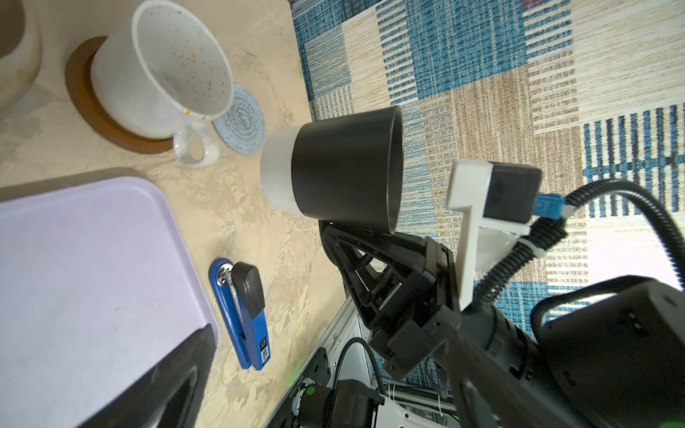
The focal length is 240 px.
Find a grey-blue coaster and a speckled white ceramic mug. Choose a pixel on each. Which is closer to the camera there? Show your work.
Grey-blue coaster: pixel (241, 127), depth ≈ 38.0 cm
Speckled white ceramic mug: pixel (186, 79), depth ≈ 26.9 cm
Depths: 26.9 < 38.0
Closer to the camera: speckled white ceramic mug
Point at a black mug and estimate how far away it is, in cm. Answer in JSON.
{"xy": [331, 162], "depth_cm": 16.6}
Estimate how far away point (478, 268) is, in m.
0.163
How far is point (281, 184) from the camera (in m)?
0.190
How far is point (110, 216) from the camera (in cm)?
22.8
